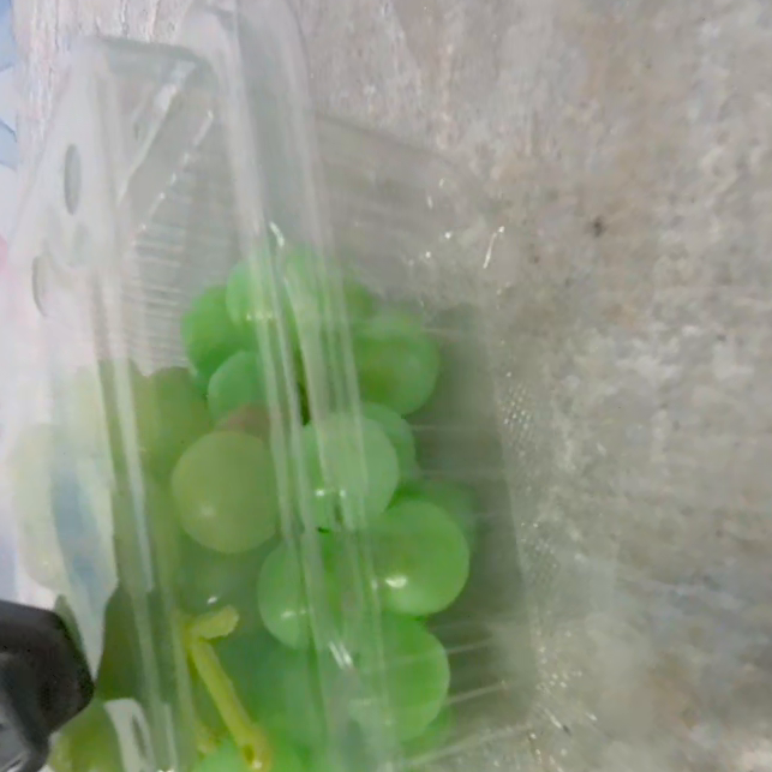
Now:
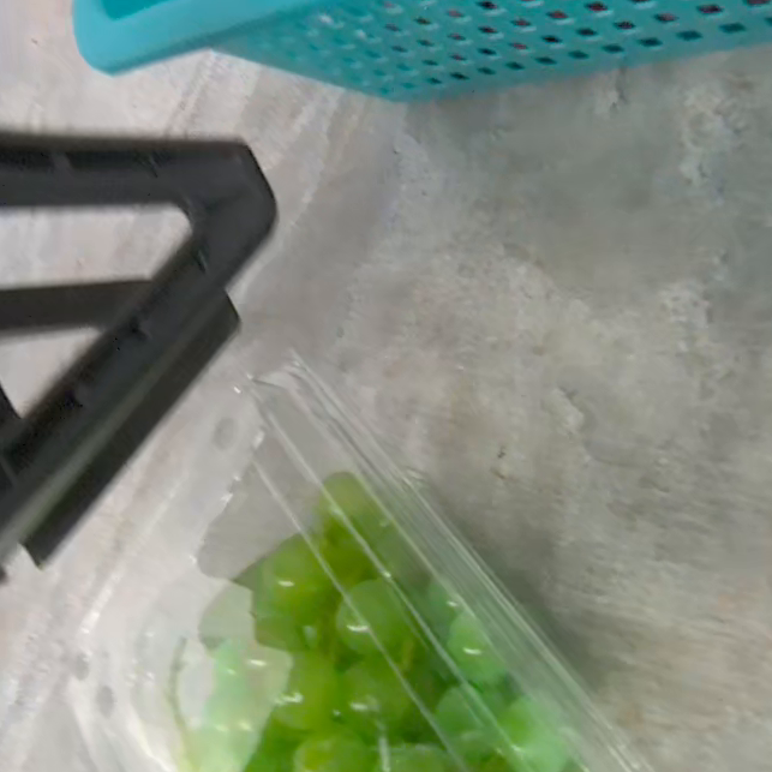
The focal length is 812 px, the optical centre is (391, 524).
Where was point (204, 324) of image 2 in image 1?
moved
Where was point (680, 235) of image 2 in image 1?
out of view
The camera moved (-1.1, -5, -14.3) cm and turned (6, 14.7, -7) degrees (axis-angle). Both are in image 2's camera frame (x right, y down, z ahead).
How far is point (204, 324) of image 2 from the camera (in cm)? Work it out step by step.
In image 1: it moved, so can't triangulate
Depth ≈ 16.8 cm
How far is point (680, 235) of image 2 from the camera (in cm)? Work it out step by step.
In image 1: out of view, so can't triangulate
Depth ≈ 23.3 cm
